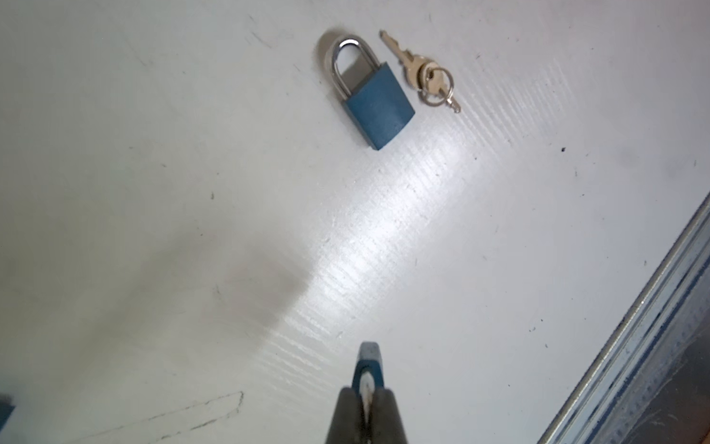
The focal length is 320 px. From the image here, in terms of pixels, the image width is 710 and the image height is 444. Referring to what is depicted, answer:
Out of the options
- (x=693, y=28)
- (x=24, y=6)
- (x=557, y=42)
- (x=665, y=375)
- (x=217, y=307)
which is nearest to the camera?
(x=24, y=6)

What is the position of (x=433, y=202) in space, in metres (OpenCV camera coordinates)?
(0.042, -0.010, 0.169)

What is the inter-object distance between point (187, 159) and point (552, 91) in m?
0.194

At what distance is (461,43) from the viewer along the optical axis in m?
0.154

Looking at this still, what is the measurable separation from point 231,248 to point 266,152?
0.040m

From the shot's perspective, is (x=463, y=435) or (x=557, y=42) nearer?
(x=557, y=42)

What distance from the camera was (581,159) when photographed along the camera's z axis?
20.6 cm

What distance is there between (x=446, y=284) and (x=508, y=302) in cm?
5.9

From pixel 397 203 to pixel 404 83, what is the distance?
0.053 meters

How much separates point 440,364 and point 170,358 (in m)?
0.150

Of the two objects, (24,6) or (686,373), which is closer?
(24,6)

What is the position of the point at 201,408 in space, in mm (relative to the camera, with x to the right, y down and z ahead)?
(-69, 80, 147)

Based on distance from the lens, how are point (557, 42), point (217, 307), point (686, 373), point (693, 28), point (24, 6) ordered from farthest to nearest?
point (686, 373) → point (693, 28) → point (557, 42) → point (217, 307) → point (24, 6)

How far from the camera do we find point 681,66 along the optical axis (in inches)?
8.81

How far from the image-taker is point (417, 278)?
17.7 cm

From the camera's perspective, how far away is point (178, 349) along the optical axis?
0.451 ft

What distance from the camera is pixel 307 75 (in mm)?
131

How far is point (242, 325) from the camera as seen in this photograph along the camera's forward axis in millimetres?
145

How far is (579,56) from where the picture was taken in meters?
0.184

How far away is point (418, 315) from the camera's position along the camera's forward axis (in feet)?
0.601

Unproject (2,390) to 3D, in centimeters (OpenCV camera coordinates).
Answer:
(-12.5, 5.6, 11.8)

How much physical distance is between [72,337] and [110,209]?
4.8 cm

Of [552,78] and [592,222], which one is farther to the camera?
[592,222]
